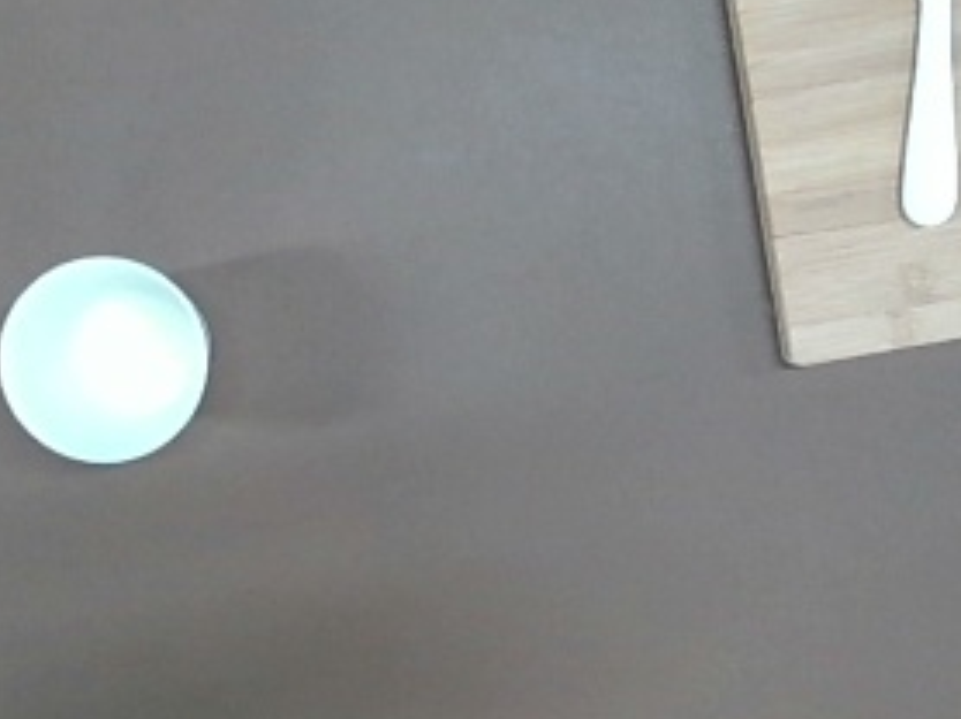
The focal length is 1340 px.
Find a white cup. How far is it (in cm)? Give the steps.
Position in the image: (105, 343)
Edge pixels: (31, 286), (177, 433)
Span in pixels = sqrt((177 - 31)^2 + (433 - 286)^2) = 207 px
Actual span ≈ 8.0 cm
Depth = focal length * actual span / span in pixels = 1340 * 8.0 / 207 = 51.8 cm
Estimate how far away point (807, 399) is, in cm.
57.7
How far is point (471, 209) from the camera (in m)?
0.565
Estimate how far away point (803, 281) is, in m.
0.557
